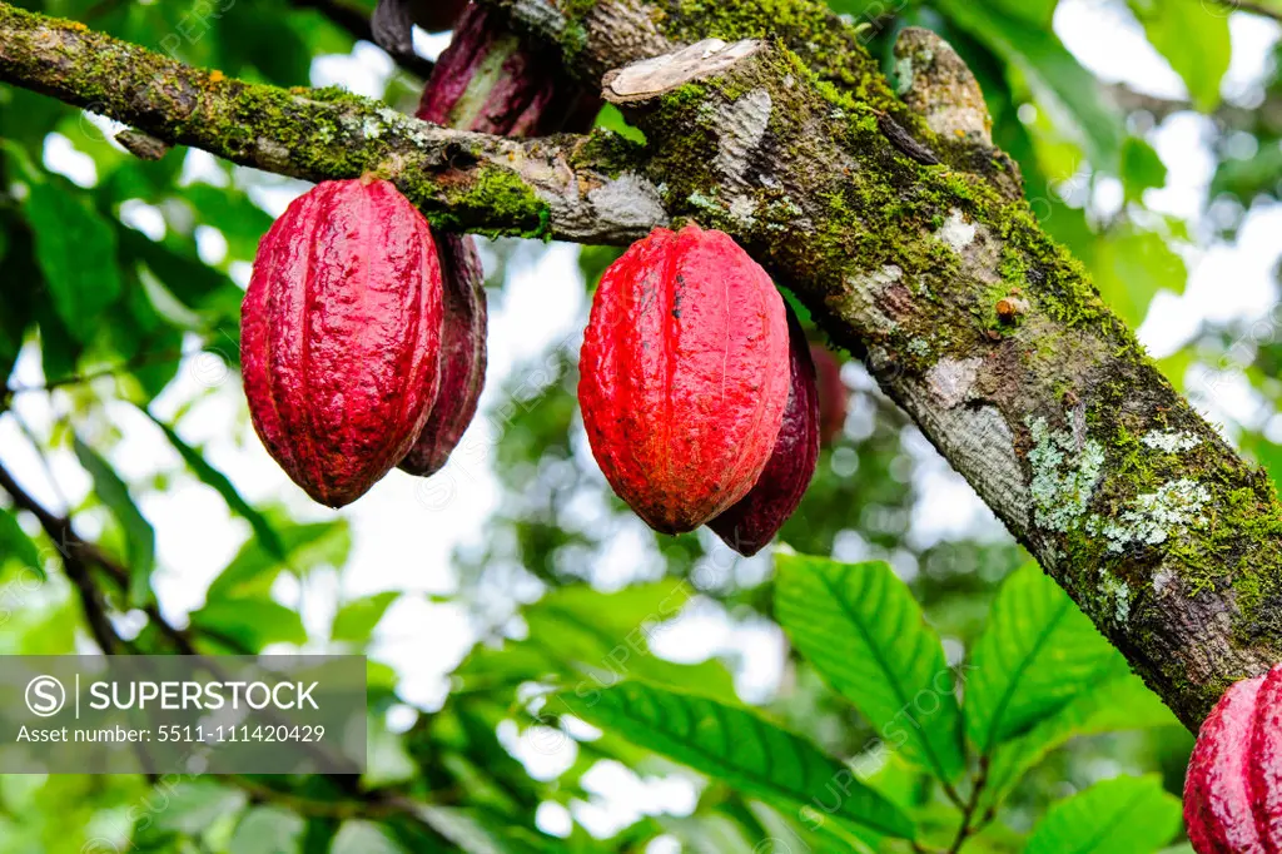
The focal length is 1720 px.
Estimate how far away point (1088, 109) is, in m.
1.189
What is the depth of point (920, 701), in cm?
103.0
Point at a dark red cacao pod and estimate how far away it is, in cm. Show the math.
Position in the image: (341, 336)
Endpoints: (328, 502), (359, 179)
Span in pixels = sqrt((359 - 328)**2 + (502 - 179)**2) = 324 px
Actual span ~ 15.7 cm
Depth = focal length * actual span / span in pixels = 1720 * 15.7 / 324 = 83.3 cm
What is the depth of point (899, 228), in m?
0.847
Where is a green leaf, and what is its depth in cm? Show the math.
Position in the image: (736, 751)
Endpoints: (556, 695), (910, 820)
Span in pixels = sqrt((910 - 556)**2 + (820 - 695)**2) = 375 px
Actual span ~ 21.8 cm
Depth = focal length * actual span / span in pixels = 1720 * 21.8 / 375 = 100.0 cm
